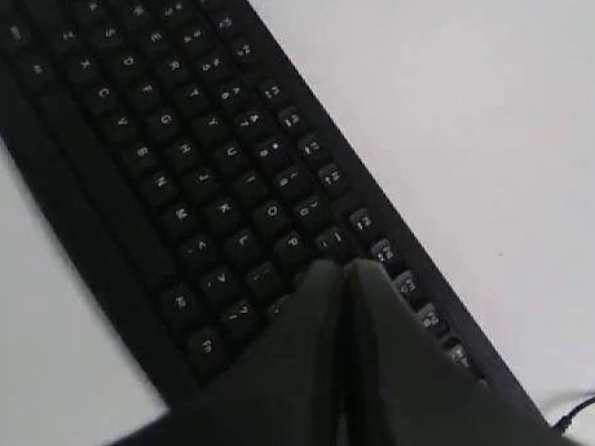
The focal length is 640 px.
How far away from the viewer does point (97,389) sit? About 12.4 inches.
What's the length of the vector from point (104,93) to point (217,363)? The distance is about 5.8 inches.
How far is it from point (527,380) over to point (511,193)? Approximately 3.9 inches.
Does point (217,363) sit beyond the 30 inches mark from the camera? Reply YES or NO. NO
